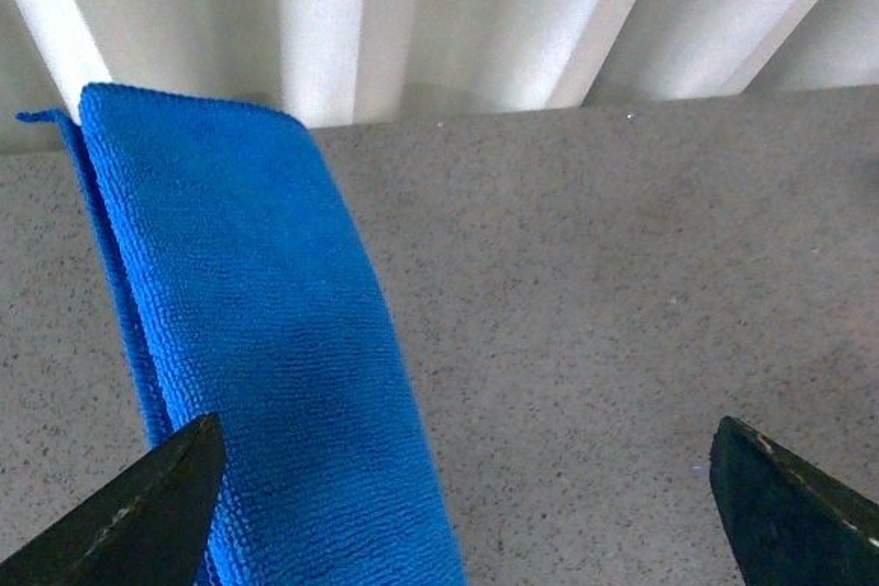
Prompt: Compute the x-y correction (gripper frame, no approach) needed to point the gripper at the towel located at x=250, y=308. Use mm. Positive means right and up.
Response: (-59, -27)

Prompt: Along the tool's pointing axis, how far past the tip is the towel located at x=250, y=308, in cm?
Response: 9.4

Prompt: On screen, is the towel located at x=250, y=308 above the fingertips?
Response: yes

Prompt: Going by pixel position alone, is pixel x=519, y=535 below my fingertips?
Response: yes

